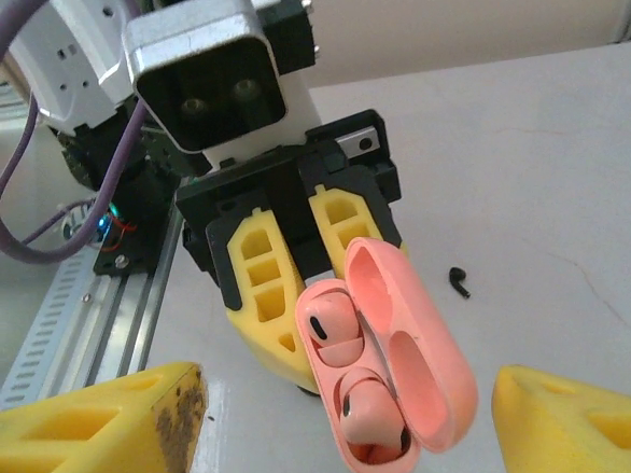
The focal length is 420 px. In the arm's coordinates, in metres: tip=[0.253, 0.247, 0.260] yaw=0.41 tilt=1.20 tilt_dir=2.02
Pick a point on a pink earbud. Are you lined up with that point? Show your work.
Pink earbud: at (372, 420)
Spot straight below the gripper: (353, 409)
Offset right in the picture ≈ 0.004 m
Offset up in the picture ≈ -0.003 m
Picture right, in the arm's axes = (cos(yaw), sin(yaw)) = (cos(0.41), sin(0.41)) = (0.917, 0.399)
Picture up, in the arm's axes = (-sin(yaw), cos(yaw)) = (-0.399, 0.917)
Move = offset right × picture right + offset up × picture up = 0.004 × (0.917, 0.399) + (-0.003) × (-0.399, 0.917) = (0.005, -0.001) m
Goal = tip + move = (0.253, 0.247) + (0.005, -0.001) = (0.258, 0.246) m
Length of the move = √(0.005² + (-0.001)²) = 0.005 m
Lined up (within 0.02 m)? 0.005 < 0.02, so yes
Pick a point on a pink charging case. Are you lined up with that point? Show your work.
Pink charging case: at (412, 353)
Spot straight below the gripper: (353, 409)
Offset right in the picture ≈ 0.015 m
Offset up in the picture ≈ 0.012 m
Picture right, in the arm's axes = (cos(yaw), sin(yaw)) = (cos(0.41), sin(0.41)) = (0.917, 0.399)
Picture up, in the arm's axes = (-sin(yaw), cos(yaw)) = (-0.399, 0.917)
Move = offset right × picture right + offset up × picture up = 0.015 × (0.917, 0.399) + 0.012 × (-0.399, 0.917) = (0.009, 0.017) m
Goal = tip + move = (0.253, 0.247) + (0.009, 0.017) = (0.262, 0.264) m
Length of the move = √(0.009² + 0.017²) = 0.019 m
Lined up (within 0.02 m)? 0.019 < 0.02, so yes
